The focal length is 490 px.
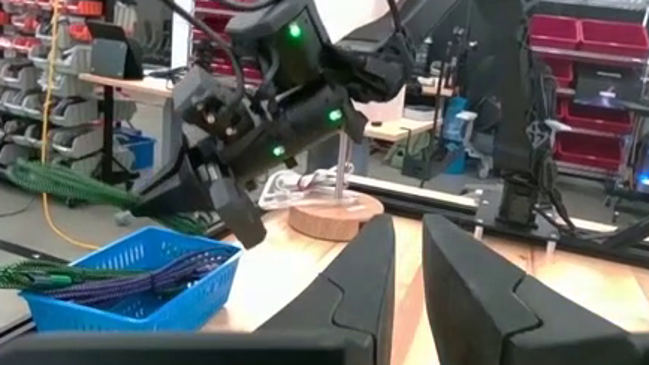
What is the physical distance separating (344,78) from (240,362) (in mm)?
415

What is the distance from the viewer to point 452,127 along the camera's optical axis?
11.144ft

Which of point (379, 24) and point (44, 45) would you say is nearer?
point (379, 24)

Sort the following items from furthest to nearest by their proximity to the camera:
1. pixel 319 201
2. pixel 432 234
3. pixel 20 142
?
pixel 20 142 > pixel 319 201 > pixel 432 234

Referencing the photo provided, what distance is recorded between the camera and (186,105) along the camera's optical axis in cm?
38.7

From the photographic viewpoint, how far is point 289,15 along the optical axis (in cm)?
38.6

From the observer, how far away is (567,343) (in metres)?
0.05

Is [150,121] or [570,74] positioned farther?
[150,121]

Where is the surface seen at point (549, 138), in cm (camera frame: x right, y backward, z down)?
(32.4, -66.8, -6.3)

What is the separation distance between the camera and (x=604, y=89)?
3660mm

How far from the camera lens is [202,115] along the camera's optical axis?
0.39m

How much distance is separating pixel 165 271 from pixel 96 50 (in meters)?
2.62

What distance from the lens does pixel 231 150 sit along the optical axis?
0.41 metres

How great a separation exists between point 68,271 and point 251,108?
19.5 cm

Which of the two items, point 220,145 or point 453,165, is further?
point 453,165

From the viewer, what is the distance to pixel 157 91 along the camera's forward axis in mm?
2543

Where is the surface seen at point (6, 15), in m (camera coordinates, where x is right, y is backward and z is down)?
(-2.009, -3.179, -1.062)

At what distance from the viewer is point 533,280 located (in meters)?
0.07

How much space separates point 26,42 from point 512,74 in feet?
10.79

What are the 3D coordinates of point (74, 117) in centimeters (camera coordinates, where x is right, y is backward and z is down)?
(-151.1, -304.6, -39.9)

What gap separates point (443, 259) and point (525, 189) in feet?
2.26

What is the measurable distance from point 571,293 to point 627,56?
3.77 meters

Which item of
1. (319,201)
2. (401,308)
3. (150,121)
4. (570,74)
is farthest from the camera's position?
(150,121)
